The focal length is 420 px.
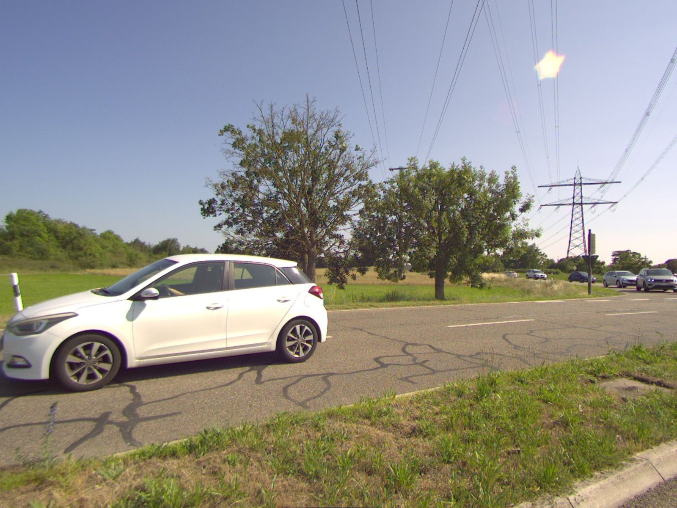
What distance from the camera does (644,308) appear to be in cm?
1319

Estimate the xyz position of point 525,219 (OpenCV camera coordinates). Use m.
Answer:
(7.87, -1.41, 17.56)

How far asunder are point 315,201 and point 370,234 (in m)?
2.50

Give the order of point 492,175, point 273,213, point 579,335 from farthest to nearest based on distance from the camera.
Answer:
point 492,175 > point 273,213 > point 579,335

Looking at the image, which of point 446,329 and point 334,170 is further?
point 334,170

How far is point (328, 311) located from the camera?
6.11 meters

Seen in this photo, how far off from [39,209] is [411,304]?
80.4m

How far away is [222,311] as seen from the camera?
5.26 metres

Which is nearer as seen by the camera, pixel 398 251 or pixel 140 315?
pixel 140 315

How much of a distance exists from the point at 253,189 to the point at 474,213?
8617mm

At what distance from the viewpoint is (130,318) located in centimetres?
472

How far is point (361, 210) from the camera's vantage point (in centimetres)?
1623

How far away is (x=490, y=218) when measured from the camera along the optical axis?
1699 centimetres

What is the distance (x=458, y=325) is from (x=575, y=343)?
7.92 ft

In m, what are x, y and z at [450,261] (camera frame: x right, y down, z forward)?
(4.37, 0.28, 16.23)

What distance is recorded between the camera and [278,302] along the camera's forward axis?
570 cm

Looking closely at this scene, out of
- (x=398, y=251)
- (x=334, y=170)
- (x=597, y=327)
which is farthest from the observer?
(x=398, y=251)

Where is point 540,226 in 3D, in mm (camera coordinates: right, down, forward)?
(8579, -1127, 17691)

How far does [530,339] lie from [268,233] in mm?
9423

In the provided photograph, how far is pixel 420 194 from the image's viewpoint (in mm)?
16644

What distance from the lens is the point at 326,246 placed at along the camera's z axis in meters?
15.9

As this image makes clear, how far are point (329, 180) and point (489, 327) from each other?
804 cm

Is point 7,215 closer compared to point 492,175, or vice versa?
point 492,175
